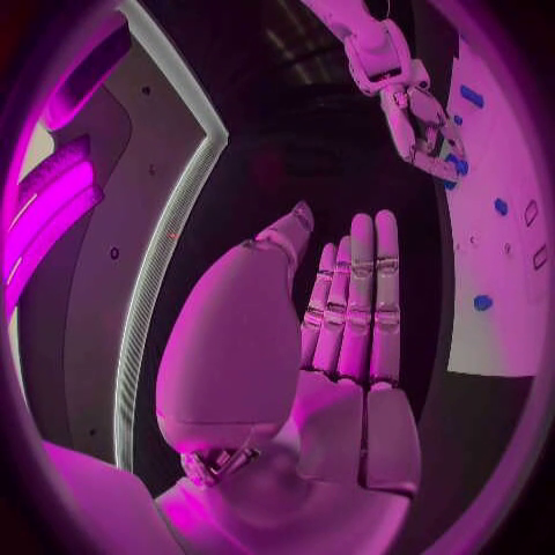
### Estimate how far from the lens the spot at pixel 204,264 is.
Approximately 100 cm

### Estimate how far from the lens the spot at pixel 143,221 is.
Approximately 105 cm

### Estimate how far from the lens the spot at pixel 148,273 is.
Approximately 111 cm

